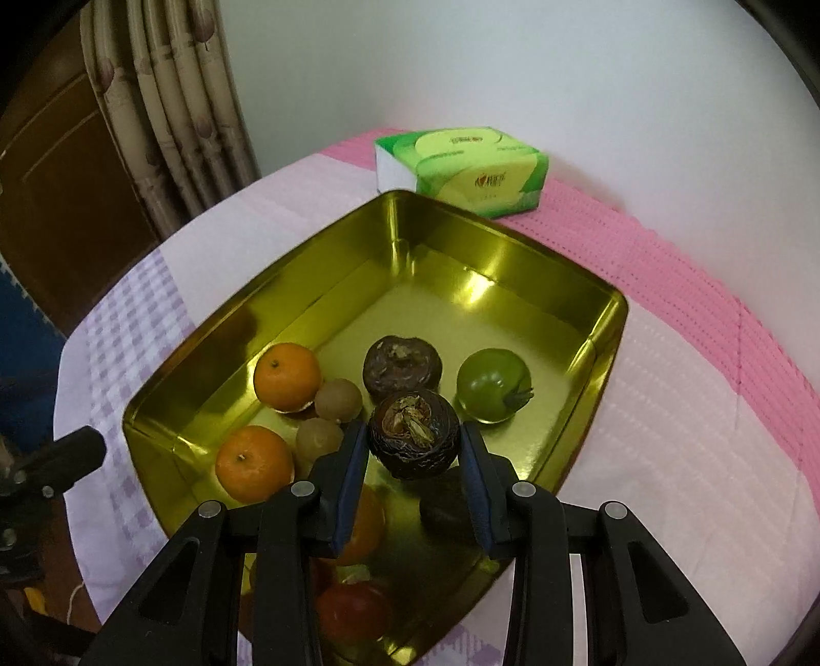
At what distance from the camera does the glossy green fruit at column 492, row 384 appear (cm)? 14.1 cm
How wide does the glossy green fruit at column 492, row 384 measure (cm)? 3.6 cm
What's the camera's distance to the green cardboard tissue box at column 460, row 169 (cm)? 21.0 cm
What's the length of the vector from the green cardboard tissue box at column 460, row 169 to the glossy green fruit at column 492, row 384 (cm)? 16.6 cm
